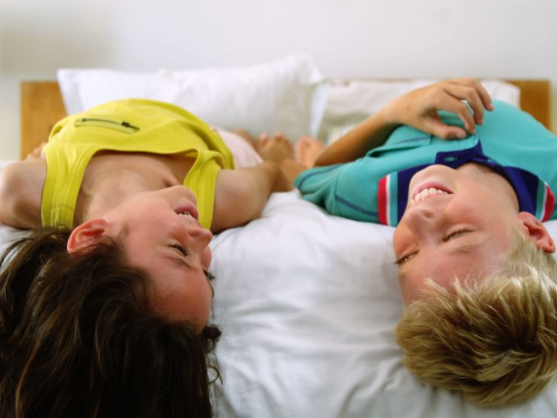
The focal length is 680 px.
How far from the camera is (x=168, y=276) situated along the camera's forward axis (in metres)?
0.80

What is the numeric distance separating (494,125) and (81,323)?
92 centimetres

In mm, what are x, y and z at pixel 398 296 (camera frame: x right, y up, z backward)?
(161, -116, -909)

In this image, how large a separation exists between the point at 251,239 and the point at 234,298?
0.14 metres

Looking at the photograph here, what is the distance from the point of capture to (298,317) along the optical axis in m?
0.84

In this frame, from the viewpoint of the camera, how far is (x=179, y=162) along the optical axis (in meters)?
1.29

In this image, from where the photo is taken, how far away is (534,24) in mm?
2625

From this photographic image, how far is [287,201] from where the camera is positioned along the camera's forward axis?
131 centimetres

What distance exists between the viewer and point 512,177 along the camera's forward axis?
1.09 meters

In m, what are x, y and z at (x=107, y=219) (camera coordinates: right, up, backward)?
(-0.23, -0.01, -0.91)

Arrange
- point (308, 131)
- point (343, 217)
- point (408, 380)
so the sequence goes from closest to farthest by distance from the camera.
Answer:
point (408, 380) → point (343, 217) → point (308, 131)

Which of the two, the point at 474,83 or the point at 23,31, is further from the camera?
the point at 23,31

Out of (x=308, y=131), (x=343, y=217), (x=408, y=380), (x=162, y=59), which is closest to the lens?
(x=408, y=380)

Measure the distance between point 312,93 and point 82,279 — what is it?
5.17ft

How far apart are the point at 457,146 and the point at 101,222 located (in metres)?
0.66

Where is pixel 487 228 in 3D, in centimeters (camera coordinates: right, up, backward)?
(26, -2, -85)

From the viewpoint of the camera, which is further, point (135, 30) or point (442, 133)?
point (135, 30)

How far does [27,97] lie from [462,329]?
2280 mm

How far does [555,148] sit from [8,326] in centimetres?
99

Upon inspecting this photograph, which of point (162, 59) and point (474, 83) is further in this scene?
point (162, 59)

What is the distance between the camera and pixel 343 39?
265 centimetres

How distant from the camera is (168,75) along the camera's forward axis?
2.29 metres

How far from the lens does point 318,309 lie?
2.82 ft
